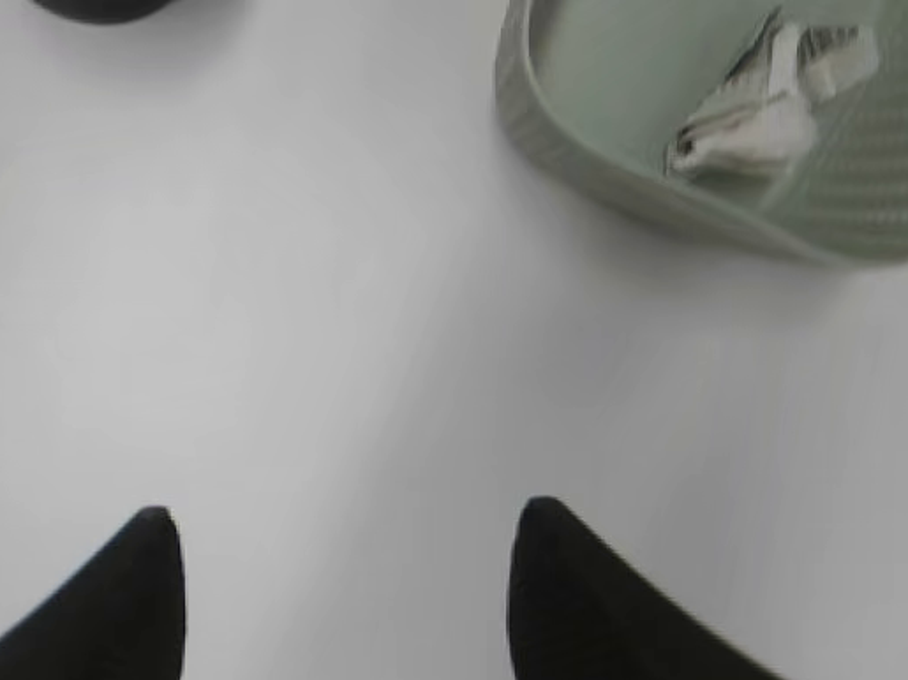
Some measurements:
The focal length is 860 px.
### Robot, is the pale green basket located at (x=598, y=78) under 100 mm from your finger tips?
No.

